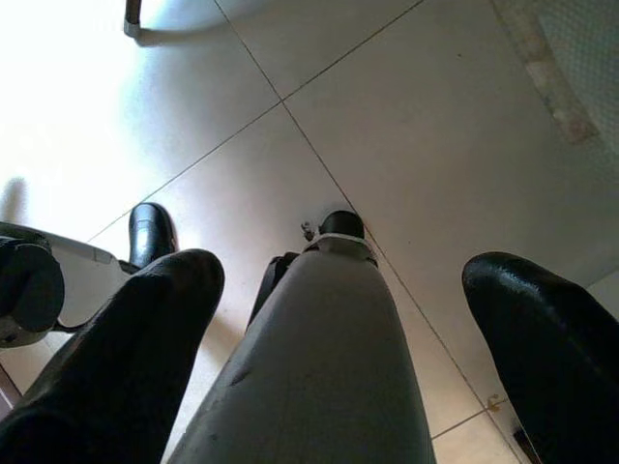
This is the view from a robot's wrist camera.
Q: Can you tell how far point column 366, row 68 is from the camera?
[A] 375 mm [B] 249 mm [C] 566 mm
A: [C] 566 mm
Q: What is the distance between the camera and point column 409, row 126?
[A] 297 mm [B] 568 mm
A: [B] 568 mm
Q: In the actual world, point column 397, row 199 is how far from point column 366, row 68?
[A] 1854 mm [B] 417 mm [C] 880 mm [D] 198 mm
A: [D] 198 mm
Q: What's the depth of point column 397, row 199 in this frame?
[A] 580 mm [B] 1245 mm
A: [A] 580 mm
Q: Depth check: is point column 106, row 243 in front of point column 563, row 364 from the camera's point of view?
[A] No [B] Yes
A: [A] No
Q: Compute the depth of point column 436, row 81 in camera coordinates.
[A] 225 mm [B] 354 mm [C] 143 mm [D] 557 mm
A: [D] 557 mm
